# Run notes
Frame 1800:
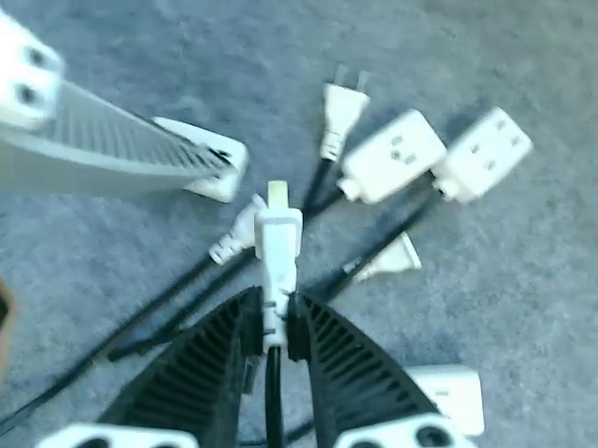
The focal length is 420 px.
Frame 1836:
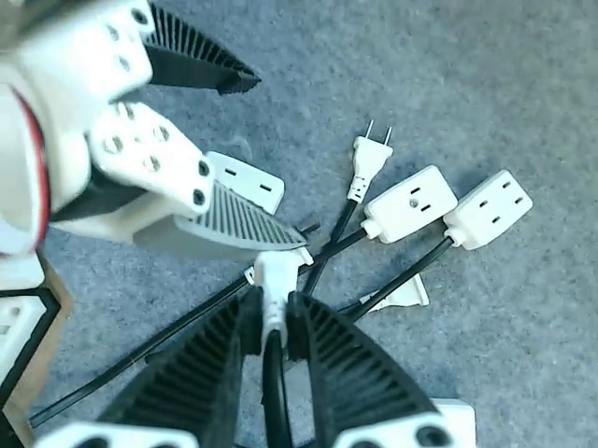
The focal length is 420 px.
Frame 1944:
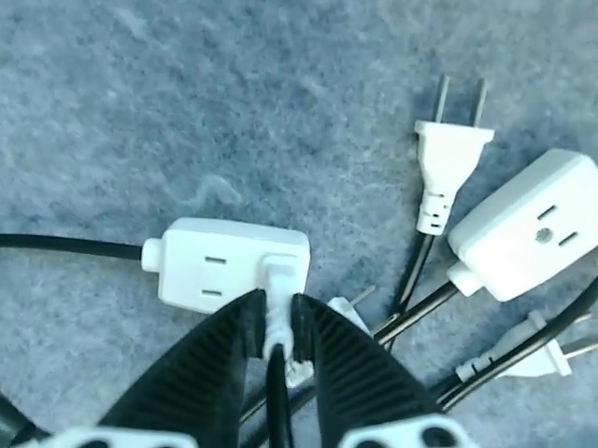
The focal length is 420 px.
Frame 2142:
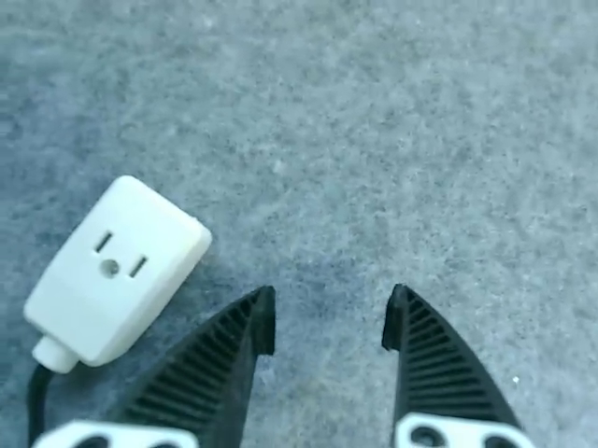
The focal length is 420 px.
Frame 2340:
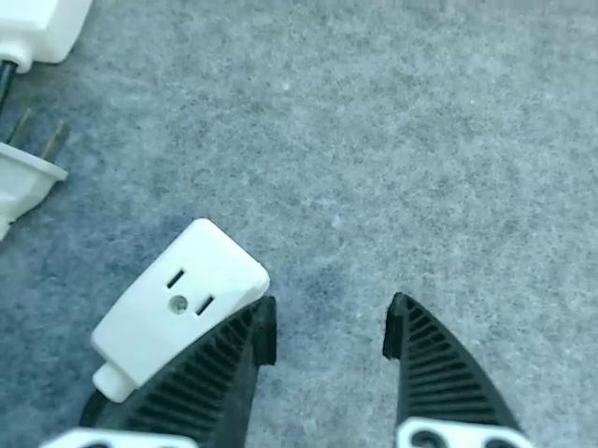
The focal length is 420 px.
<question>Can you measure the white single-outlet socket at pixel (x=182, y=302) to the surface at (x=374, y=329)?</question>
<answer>Somewhere around 0.064m.</answer>
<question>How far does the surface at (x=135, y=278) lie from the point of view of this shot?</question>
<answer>It's about 0.141m away.</answer>
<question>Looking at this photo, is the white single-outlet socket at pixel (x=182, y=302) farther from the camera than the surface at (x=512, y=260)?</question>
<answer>no</answer>
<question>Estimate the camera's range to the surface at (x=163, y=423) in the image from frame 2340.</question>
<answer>Depth: 0.082m.</answer>
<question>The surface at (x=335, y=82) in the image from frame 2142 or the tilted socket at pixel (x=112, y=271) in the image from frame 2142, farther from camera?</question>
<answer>The surface at (x=335, y=82) in the image from frame 2142 lies farther out.</answer>
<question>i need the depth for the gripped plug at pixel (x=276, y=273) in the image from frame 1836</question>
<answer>I'd estimate 0.136m.</answer>
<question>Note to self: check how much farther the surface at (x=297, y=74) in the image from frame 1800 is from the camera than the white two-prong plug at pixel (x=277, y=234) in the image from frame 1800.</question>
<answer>It's 0.100m deeper.</answer>
